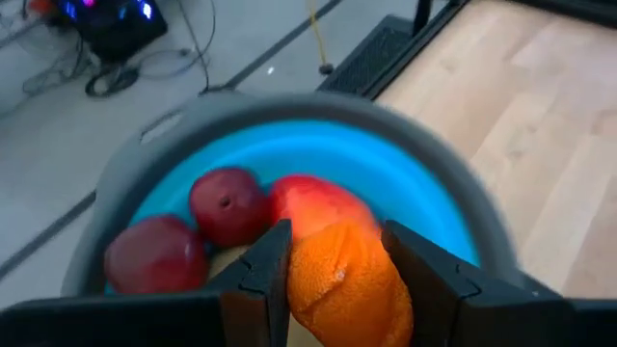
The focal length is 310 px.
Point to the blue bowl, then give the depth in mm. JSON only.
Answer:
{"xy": [423, 183], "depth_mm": 173}

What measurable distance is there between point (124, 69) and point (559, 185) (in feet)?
7.673

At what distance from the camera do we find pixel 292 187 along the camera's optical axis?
0.187 metres

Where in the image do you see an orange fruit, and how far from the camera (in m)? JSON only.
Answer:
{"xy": [349, 283], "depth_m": 0.082}

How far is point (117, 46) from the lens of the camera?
6.624 feet

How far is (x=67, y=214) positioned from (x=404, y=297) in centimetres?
184.9

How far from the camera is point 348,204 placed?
174mm

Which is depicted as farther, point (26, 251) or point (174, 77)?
point (174, 77)

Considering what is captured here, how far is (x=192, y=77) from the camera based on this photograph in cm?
190.4

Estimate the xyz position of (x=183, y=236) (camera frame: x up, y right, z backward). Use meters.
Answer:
(-0.029, -0.061, -0.150)

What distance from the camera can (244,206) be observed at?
0.165 metres

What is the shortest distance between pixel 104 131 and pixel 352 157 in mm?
1973

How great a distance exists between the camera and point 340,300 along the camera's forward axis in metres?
0.081

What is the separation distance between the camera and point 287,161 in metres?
0.205

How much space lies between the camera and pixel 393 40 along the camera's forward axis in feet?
3.094

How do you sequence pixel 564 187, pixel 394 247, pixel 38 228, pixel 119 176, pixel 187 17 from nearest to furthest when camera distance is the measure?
pixel 394 247 < pixel 119 176 < pixel 564 187 < pixel 38 228 < pixel 187 17

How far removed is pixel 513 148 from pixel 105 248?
0.448m

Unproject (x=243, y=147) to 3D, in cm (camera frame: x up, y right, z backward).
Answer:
(1.8, -4.3, -20.0)

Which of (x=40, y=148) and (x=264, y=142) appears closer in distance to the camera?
(x=264, y=142)
